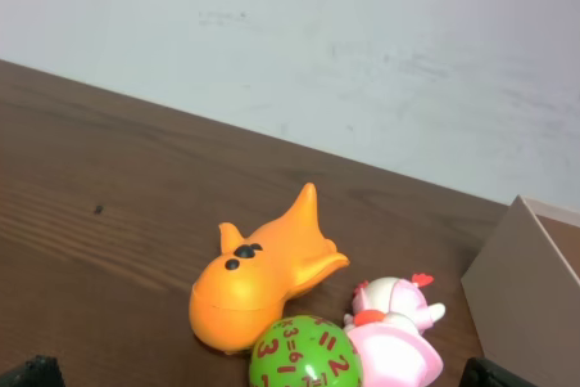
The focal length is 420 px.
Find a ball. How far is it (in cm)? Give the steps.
Position in the image: (307, 377)
Edge pixels: (249, 378), (361, 372)
Apparent size = √((361 - 249)² + (378 - 372)²) = 112 px
Actual size ≈ 6.1 cm
Distance from the camera = focal length × actual size / apparent size = 420 × 6.1 / 112 = 22.9 cm
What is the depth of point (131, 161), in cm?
46.6
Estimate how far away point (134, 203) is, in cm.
40.3
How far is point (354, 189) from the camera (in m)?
0.526
